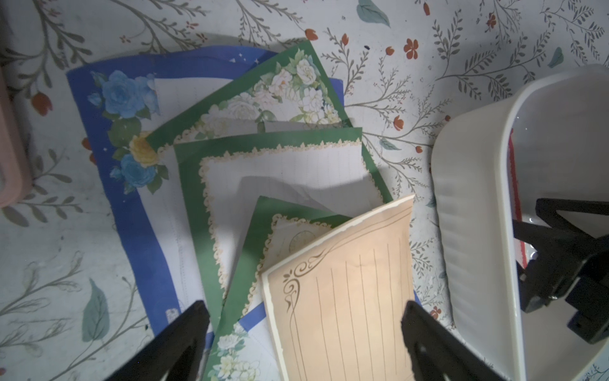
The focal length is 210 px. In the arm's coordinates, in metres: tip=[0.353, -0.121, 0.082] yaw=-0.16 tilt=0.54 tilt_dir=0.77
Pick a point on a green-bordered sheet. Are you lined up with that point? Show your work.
Green-bordered sheet: at (286, 225)
Spot straight below the gripper: (284, 276)
Gap right in the picture ≈ 0.004 m
Gap up in the picture ≈ 0.027 m
Picture right, in the arm's axes = (cos(yaw), sin(yaw)) = (cos(-0.16), sin(-0.16)) = (0.987, -0.159)
Picture up, in the arm's axes = (-sin(yaw), cos(yaw)) = (0.159, 0.987)
Move = gap right × picture right + gap up × picture up = 0.004 × (0.987, -0.159) + 0.027 × (0.159, 0.987) = (0.008, 0.026) m
Target = tip + move = (0.353, -0.121) + (0.008, 0.026) = (0.361, -0.095) m
Distance to move = √(0.008² + 0.026²) = 0.027 m
Lined up (within 0.02 m)? 0.027 ≥ 0.02, so no
